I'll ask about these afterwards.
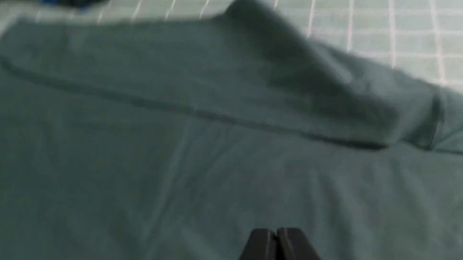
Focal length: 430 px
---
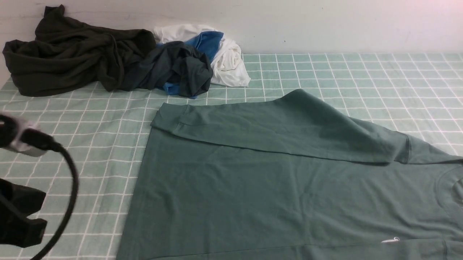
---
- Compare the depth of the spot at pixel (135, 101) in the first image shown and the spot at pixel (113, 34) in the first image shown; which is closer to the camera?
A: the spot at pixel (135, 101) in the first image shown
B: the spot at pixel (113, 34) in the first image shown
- A
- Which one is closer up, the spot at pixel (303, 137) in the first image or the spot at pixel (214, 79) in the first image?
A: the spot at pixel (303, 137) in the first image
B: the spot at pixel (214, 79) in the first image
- A
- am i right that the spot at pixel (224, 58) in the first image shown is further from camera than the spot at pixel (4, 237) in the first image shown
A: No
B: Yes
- B
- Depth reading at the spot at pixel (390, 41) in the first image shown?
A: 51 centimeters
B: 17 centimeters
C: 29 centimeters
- A
